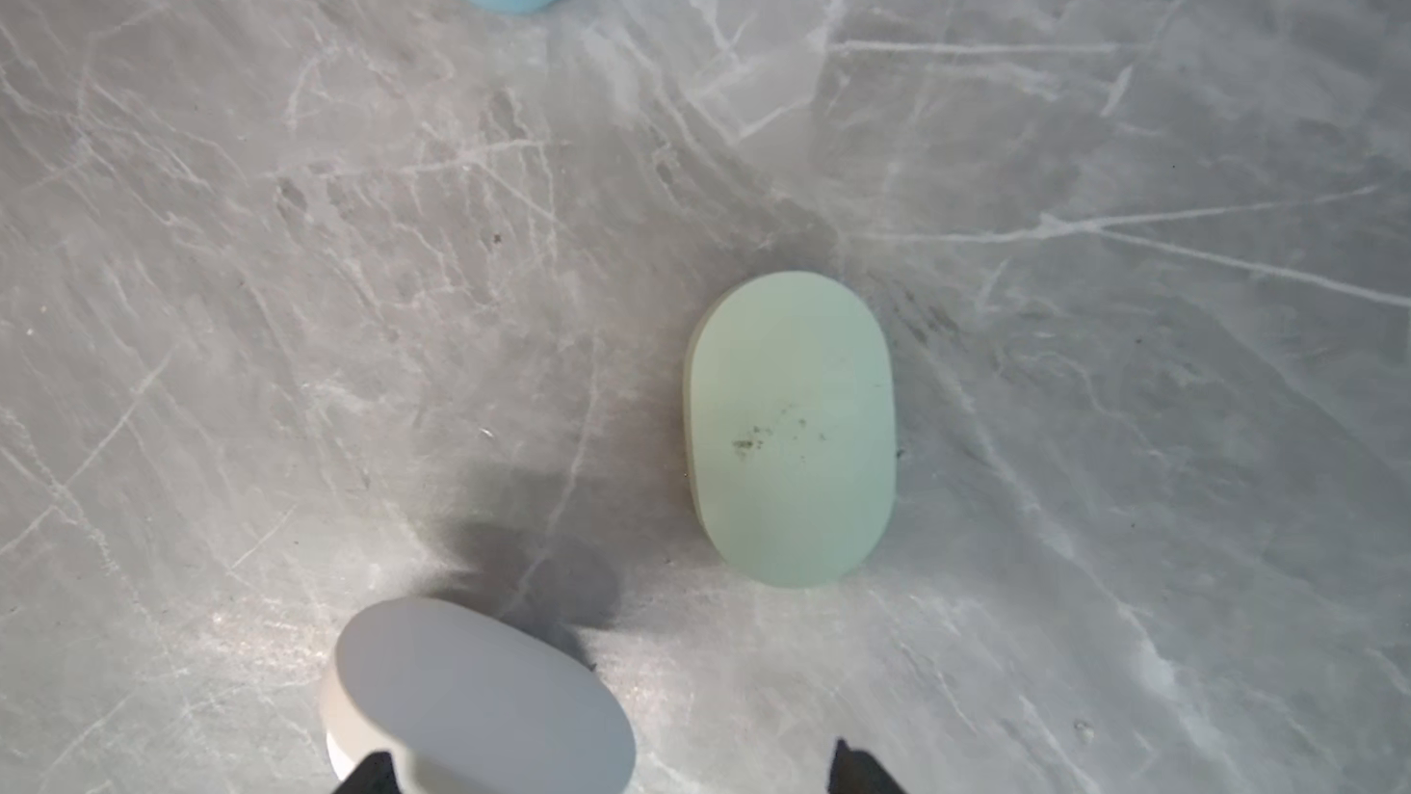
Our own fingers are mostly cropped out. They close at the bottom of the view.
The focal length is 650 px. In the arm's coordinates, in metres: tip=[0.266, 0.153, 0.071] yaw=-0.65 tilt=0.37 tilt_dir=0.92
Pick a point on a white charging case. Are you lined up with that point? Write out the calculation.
White charging case: at (499, 724)
Where the gripper would land: (621, 620)
Gap right in the picture ≈ -0.023 m
Gap up in the picture ≈ -0.003 m
Picture right, in the arm's axes = (cos(yaw), sin(yaw)) = (cos(-0.65), sin(-0.65)) = (0.796, -0.605)
Picture up, in the arm's axes = (-sin(yaw), cos(yaw)) = (0.605, 0.796)
Move = gap right · picture right + gap up · picture up = -0.023 · (0.796, -0.605) + (-0.003) · (0.605, 0.796) = (-0.020, 0.012) m
Goal = tip + move = (0.266, 0.153) + (-0.020, 0.012) = (0.246, 0.165) m
Distance to move = √((-0.020)² + 0.012²) = 0.023 m
Lined up (within 0.02 m)? 0.023 ≥ 0.02, so no
